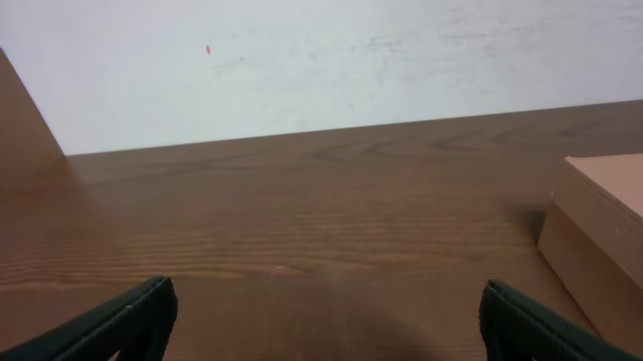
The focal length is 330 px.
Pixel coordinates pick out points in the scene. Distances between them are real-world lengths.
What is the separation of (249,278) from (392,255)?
14.6 cm

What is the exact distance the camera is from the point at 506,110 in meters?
0.58

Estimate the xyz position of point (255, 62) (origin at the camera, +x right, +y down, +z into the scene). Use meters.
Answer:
(-0.116, -0.201, 0.551)

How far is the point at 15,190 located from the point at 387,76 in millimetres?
678

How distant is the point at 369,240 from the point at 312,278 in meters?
0.08

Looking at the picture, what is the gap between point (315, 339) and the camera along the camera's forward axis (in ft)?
0.86

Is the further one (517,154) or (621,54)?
(621,54)

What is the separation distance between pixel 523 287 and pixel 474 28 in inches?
16.33

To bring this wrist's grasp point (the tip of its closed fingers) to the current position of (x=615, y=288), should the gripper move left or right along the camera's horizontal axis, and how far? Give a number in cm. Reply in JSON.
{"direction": "right", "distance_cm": 19.7}

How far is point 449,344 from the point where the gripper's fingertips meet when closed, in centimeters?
20.1

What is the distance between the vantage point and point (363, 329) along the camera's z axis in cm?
26.6

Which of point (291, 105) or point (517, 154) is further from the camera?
point (291, 105)

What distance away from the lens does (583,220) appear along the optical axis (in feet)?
0.82

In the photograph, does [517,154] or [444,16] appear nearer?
[517,154]

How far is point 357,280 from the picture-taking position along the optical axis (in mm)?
310

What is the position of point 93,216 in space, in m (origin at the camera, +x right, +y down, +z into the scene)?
(-0.331, 0.050, 0.463)

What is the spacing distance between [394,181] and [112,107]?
0.53m

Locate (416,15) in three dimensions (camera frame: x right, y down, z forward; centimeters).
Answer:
(14.4, -26.0, 50.7)

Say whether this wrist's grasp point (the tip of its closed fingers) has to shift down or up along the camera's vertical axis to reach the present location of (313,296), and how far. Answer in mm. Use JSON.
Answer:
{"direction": "down", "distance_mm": 72}

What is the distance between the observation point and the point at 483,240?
1.101 ft

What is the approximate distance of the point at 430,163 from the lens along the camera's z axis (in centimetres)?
47.3

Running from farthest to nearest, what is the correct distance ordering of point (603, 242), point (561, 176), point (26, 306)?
point (26, 306) > point (561, 176) > point (603, 242)

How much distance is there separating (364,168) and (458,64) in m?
0.25

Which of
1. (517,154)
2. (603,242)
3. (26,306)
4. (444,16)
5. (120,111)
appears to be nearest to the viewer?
(603,242)

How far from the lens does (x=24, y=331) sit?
30.5 cm

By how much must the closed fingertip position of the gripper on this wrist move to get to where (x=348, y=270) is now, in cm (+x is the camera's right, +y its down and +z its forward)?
(2.4, 5.4, 22.7)

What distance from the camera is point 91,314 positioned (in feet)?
0.23
